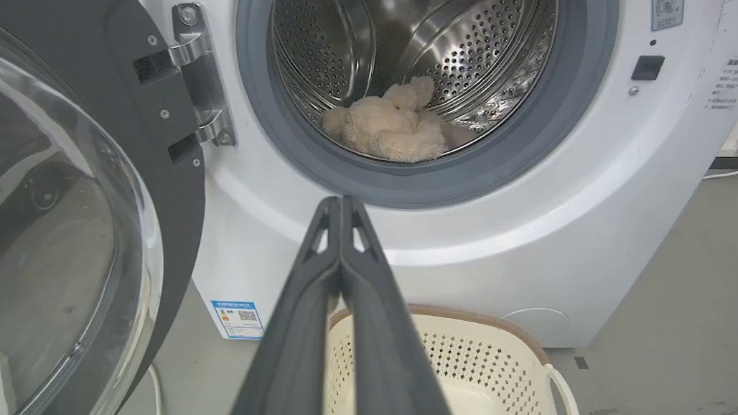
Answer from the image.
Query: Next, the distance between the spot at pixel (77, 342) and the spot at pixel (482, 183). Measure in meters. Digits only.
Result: 0.430
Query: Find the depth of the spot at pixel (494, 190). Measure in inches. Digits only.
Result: 16.7
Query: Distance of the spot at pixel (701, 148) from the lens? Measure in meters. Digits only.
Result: 0.358
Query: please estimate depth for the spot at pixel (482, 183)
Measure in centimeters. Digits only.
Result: 42.1
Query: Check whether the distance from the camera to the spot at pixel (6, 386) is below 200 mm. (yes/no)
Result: no
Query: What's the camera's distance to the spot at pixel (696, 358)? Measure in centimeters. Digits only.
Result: 61.0
